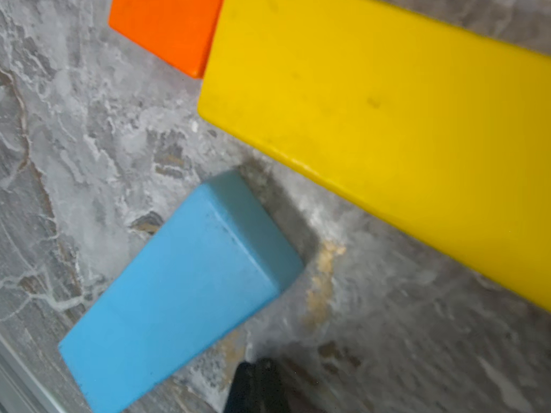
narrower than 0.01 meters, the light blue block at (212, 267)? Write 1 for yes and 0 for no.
0

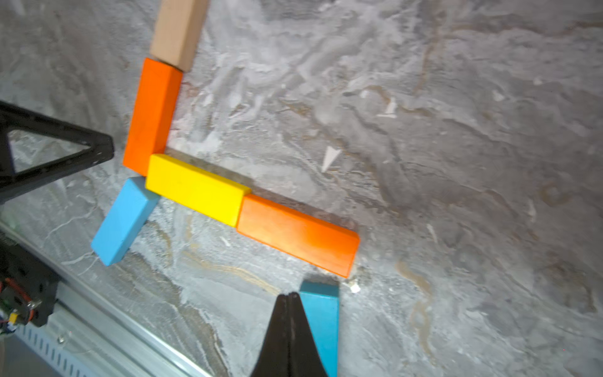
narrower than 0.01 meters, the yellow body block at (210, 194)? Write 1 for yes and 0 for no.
0

